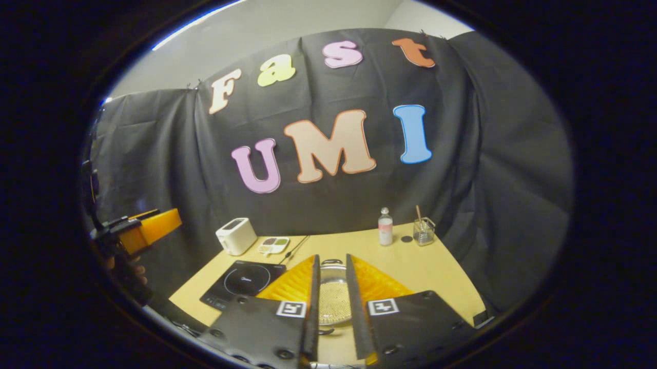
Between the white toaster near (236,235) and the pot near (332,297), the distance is 57.5 centimetres.
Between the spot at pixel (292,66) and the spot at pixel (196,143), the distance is 71.5 centimetres.
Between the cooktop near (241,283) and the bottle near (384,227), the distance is 61.9 centimetres.
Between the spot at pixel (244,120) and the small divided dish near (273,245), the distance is 75.4 centimetres.
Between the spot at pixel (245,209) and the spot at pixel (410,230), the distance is 89.7 centimetres.
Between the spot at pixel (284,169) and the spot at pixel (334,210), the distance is 33.4 centimetres.
